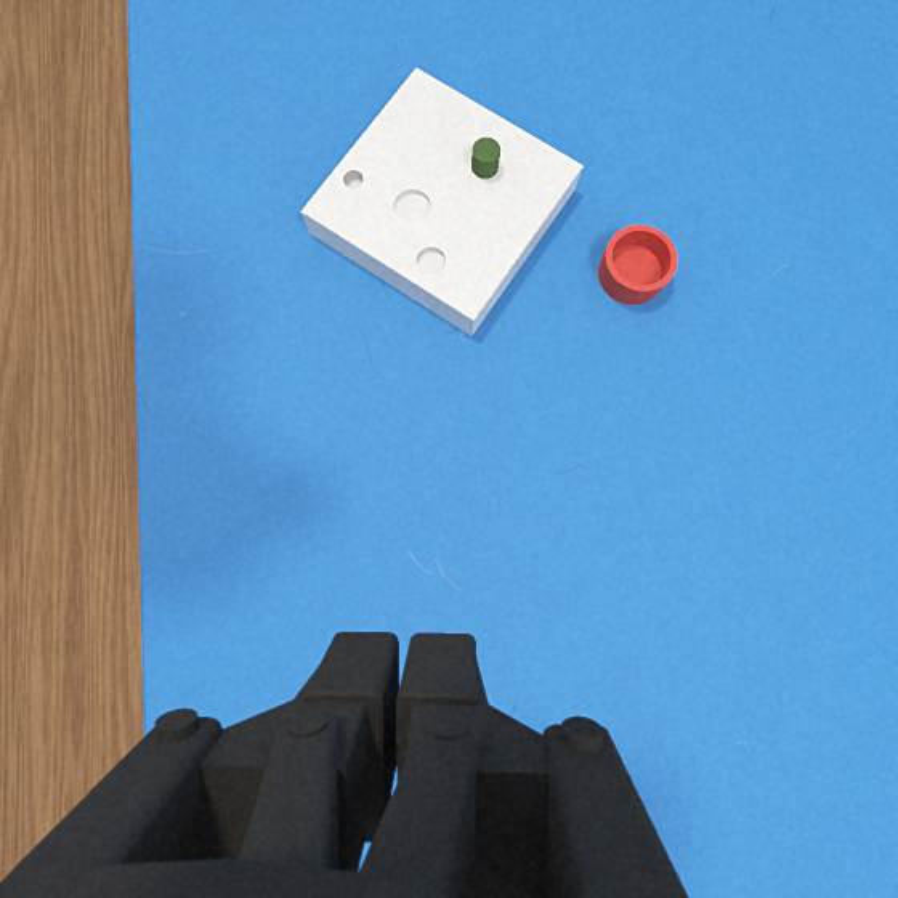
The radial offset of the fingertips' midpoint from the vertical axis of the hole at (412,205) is 183mm.
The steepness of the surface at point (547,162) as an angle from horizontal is 0°.
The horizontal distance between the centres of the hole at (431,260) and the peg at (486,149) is 54mm.
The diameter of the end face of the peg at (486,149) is 13mm.
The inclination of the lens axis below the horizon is 79°.
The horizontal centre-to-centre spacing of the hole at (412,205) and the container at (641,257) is 108mm.
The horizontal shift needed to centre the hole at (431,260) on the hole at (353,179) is 55mm.
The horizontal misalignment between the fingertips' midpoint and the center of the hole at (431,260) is 156mm.
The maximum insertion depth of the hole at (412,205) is 3mm.
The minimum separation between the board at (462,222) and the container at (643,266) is 30mm.
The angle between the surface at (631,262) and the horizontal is 0°.
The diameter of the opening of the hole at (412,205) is 17mm.
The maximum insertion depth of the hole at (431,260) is 4mm.
